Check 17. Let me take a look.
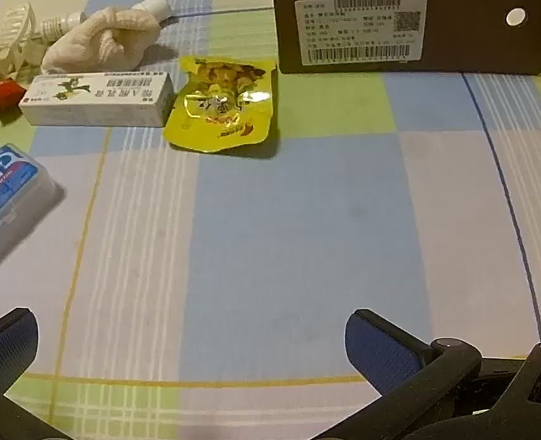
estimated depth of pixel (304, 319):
276 millimetres
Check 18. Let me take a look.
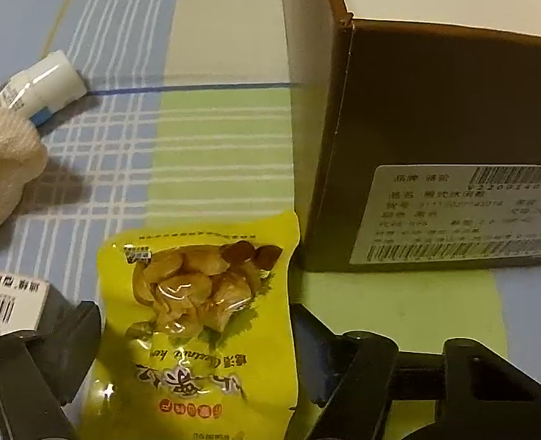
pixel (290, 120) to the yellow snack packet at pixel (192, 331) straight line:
126 millimetres
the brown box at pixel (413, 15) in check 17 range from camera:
330 millimetres
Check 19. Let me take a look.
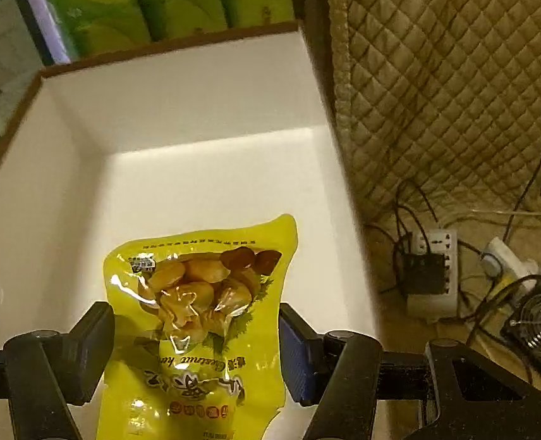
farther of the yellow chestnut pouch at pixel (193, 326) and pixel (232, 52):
Pixel (232, 52)
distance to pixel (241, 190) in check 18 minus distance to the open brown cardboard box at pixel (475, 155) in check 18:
87 millimetres
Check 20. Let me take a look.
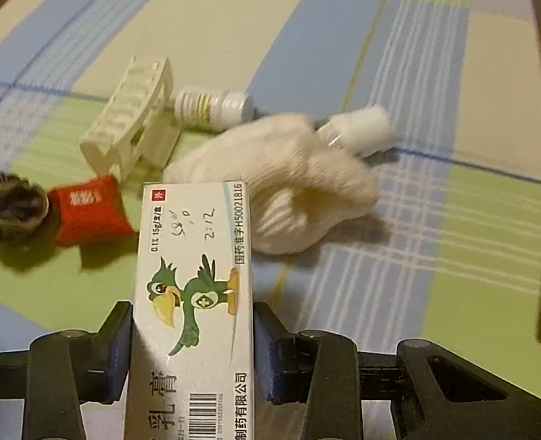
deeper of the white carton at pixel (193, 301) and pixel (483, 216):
Pixel (483, 216)
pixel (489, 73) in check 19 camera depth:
624 millimetres
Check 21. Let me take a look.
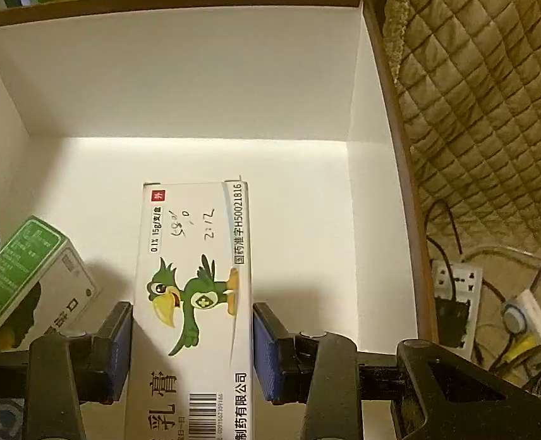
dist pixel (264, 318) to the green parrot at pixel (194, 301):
24 millimetres
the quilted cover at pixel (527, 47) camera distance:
440 millimetres
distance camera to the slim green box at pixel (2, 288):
199 millimetres
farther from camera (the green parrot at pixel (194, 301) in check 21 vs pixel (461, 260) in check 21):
Pixel (461, 260) in check 21
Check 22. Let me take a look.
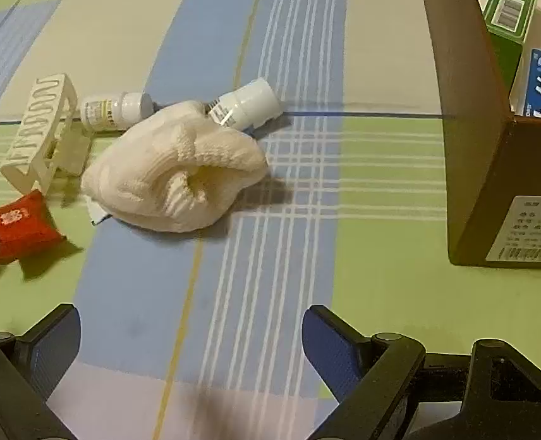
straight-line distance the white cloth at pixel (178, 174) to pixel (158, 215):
28 millimetres
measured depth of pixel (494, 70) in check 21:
456 millimetres
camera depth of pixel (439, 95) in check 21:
471 millimetres
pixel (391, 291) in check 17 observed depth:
283 millimetres
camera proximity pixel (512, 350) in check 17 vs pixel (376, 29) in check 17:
Pixel (512, 350) in check 17
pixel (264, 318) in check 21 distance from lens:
124 millimetres
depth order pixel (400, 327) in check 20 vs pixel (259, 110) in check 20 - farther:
Pixel (259, 110) in check 20
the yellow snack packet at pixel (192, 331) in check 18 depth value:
137 millimetres
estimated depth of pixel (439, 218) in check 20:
257 millimetres
